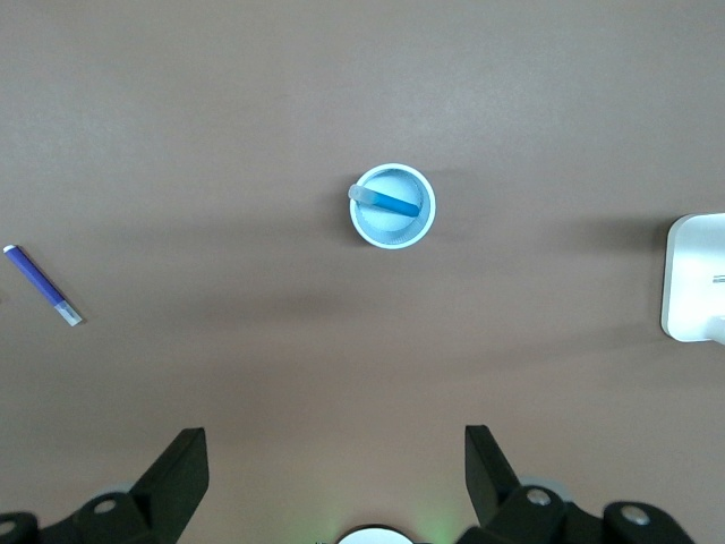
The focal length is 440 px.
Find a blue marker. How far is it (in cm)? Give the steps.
Position in the image: (14, 252)
Endpoints: (7, 246), (77, 322)
Size in the image = √((77 - 7)² + (322 - 246)²) = 103 px
True size ≈ 13.0 cm
Depth = focal length × true size / size in the image = 440 × 13.0 / 103 = 55.5 cm
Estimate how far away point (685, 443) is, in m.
0.631
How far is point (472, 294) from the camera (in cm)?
58.3
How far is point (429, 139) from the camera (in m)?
0.535
